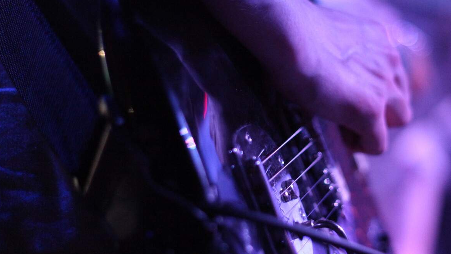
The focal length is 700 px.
(1) What depth does the camera see the strap hardware at (97, 147) at? A rough figure will do.
Solution: About 38 cm.
